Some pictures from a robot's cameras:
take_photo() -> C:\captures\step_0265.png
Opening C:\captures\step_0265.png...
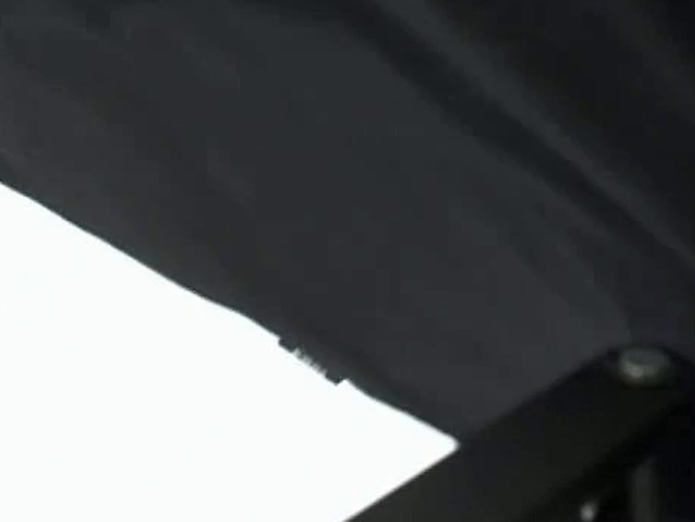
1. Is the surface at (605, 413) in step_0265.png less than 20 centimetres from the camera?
yes
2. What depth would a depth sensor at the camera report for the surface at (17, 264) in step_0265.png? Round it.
roughly 45 centimetres
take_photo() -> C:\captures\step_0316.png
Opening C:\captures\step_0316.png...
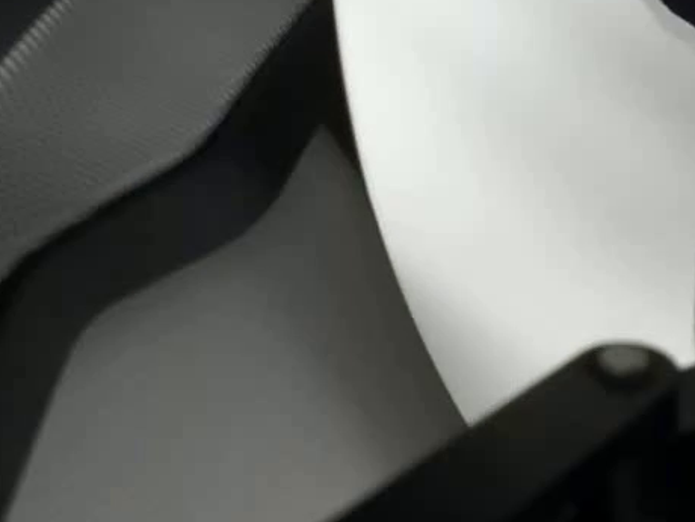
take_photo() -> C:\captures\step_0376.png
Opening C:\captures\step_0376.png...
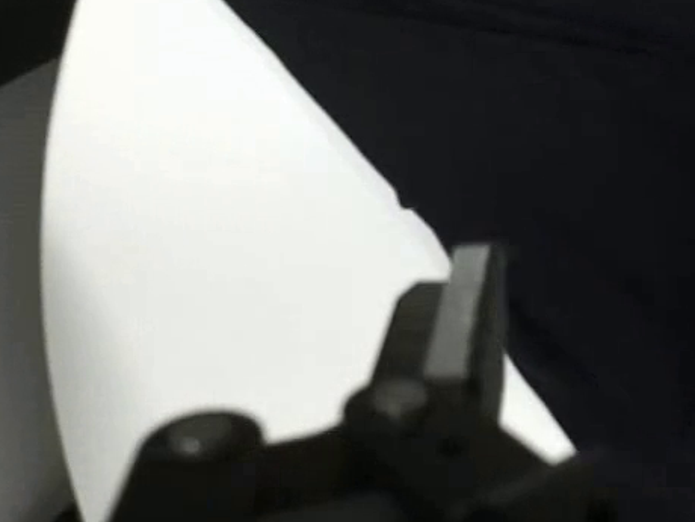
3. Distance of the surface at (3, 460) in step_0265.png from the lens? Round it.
roughly 54 centimetres
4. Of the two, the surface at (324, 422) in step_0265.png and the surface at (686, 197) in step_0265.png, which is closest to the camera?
the surface at (686, 197) in step_0265.png
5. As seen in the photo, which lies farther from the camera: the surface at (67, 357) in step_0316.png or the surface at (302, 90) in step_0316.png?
the surface at (302, 90) in step_0316.png
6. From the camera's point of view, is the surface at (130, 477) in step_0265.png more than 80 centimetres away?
no
